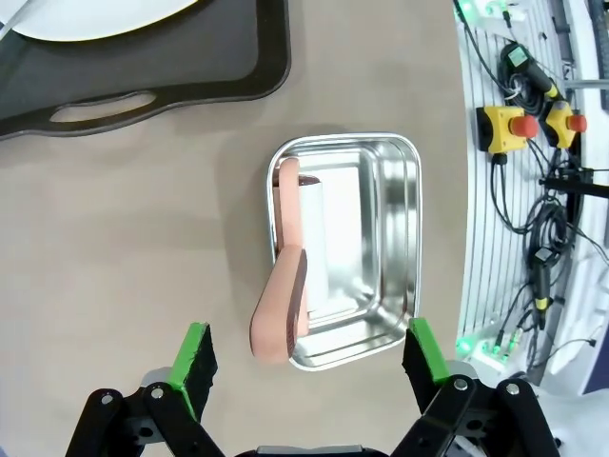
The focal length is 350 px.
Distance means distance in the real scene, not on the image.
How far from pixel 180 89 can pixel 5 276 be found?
0.218 meters

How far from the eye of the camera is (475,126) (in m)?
0.535

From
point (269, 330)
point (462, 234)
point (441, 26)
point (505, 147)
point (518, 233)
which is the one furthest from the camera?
point (518, 233)

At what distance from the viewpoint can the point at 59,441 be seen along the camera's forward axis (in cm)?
25.5

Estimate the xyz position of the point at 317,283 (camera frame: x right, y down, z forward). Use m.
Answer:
(0.011, 0.038, 0.266)

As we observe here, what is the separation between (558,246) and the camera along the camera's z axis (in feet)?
2.218

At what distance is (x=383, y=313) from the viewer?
1.067 feet

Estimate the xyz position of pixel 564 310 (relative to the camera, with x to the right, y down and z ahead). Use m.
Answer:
(0.707, 0.208, 0.731)

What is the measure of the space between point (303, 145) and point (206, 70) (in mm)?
97

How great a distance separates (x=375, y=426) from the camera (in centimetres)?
39.9

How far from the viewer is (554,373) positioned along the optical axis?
804mm

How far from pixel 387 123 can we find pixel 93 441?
31.9 cm

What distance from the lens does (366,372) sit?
369 millimetres

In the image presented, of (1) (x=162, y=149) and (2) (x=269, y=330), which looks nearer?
(2) (x=269, y=330)

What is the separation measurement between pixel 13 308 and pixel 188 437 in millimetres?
270

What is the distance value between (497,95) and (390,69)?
15.08 inches

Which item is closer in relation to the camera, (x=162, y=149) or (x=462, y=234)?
(x=162, y=149)

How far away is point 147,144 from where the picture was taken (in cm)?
24.1

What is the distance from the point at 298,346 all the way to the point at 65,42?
0.322 m

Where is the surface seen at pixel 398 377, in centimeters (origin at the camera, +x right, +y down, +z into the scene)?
(11.6, 17.6, 39.0)

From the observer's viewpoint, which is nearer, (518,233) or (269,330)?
(269,330)

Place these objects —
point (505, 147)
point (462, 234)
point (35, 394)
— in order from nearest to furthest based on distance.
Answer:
point (35, 394)
point (462, 234)
point (505, 147)

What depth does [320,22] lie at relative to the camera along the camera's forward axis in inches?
10.44
